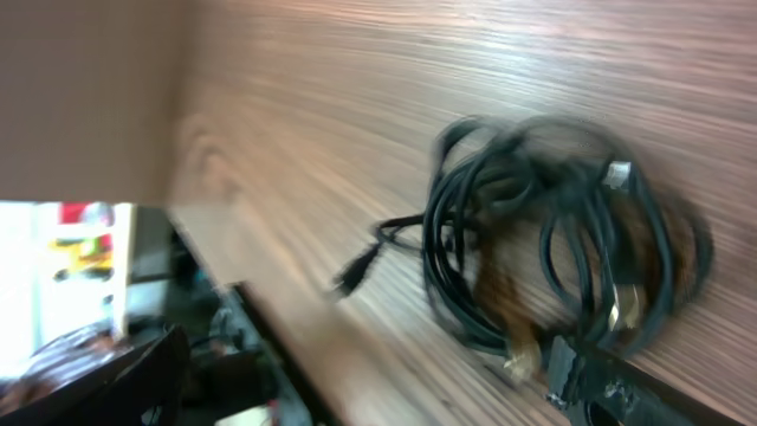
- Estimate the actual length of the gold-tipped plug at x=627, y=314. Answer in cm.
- 2.1 cm
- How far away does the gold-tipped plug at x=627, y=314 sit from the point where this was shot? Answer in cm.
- 18.1 cm
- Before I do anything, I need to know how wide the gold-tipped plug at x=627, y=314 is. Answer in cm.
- 1.4 cm
